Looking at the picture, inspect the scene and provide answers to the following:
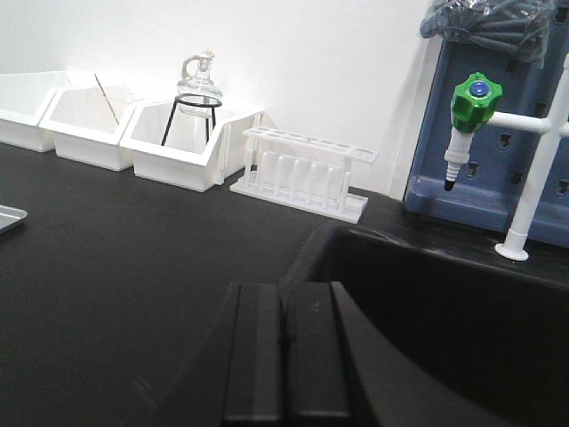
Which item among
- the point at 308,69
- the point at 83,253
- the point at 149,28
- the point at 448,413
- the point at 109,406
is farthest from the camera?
the point at 149,28

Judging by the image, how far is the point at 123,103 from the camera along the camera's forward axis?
89.5 cm

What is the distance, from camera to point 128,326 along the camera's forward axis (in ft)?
1.273

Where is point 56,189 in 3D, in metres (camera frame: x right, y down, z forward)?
(-0.322, -0.016, 0.632)

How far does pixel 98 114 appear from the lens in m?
0.859

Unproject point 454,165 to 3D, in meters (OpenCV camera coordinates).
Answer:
(0.196, -0.041, 0.509)

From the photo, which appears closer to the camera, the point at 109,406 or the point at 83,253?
the point at 109,406

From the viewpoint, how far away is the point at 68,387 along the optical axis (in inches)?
12.54

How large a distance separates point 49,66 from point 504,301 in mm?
1003

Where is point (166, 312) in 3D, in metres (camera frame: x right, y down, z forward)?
(-0.108, 0.104, 0.413)

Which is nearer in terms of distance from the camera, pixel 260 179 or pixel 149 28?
pixel 260 179

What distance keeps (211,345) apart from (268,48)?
31.72 inches

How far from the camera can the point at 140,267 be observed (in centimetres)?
47.9

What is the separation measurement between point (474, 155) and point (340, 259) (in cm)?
31.6

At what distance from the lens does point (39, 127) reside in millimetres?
753

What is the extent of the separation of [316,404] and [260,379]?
0.035 ft

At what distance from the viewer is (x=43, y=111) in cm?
75.6

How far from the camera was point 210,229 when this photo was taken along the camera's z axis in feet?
1.935

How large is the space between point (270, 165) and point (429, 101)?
0.289 meters

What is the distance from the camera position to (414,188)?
0.749 meters

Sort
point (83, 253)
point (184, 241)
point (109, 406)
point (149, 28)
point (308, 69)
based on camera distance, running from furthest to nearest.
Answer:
point (149, 28) > point (308, 69) > point (184, 241) > point (83, 253) > point (109, 406)

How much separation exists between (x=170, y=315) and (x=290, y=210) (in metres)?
0.320

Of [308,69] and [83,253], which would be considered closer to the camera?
[83,253]
